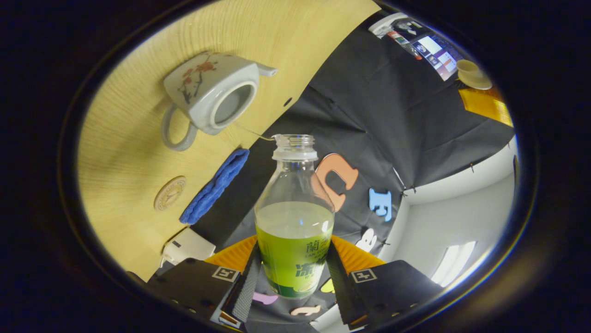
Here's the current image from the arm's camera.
Question: ok so point (277,156) and point (350,103), which one is further away from the camera in this shot
Answer: Point (350,103)

Question: How far back from the lens is point (410,231) in metres?
Answer: 1.720 meters

Question: Work out how far point (350,103) is from point (410,231). In metres, please.
Answer: 2.410 meters

Question: What's the range from the camera to point (229,131) in metres?
Answer: 0.317 meters

Question: Tell me which of point (327,139) and point (371,258) sits nearer to the lens.
Answer: Point (371,258)

Question: For this image, determine the depth of point (416,151). In metres, please.
Answer: 0.853 meters

